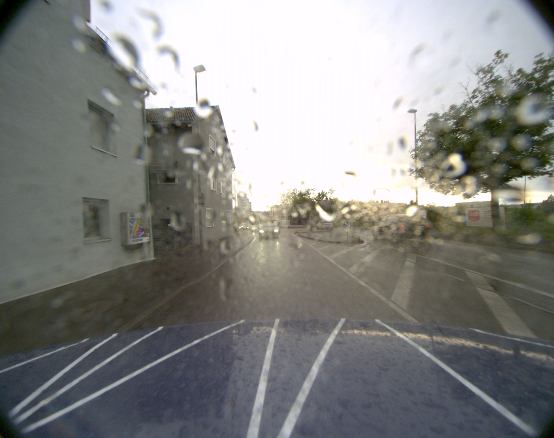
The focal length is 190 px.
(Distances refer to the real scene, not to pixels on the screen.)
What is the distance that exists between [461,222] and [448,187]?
7540 millimetres

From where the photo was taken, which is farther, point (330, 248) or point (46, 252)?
point (330, 248)

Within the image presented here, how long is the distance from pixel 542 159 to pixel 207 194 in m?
17.8

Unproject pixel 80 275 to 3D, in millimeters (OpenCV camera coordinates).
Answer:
(-4960, 1373, 4891)

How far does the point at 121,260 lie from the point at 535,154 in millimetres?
18308

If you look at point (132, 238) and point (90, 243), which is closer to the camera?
point (90, 243)

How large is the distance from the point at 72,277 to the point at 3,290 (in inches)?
45.5

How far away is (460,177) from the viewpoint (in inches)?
414

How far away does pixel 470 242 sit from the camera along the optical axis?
9.70 m

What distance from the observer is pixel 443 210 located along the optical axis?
21.3m

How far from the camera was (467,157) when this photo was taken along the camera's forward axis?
389 inches

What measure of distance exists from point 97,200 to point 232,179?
1559cm

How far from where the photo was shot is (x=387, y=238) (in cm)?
1181

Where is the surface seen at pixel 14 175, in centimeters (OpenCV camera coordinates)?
(-506, -88, 373)

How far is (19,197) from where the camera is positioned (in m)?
3.81

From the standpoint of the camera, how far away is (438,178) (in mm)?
11640

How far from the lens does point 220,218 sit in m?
16.2

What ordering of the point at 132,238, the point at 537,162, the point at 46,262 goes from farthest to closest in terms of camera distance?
the point at 537,162
the point at 132,238
the point at 46,262

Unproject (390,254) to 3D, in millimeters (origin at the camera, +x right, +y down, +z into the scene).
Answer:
(4886, 1427, 8455)

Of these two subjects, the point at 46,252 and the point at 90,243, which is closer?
the point at 46,252

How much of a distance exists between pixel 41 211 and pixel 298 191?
71861 mm

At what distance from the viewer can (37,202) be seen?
13.4ft

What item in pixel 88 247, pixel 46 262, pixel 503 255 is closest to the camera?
pixel 46 262
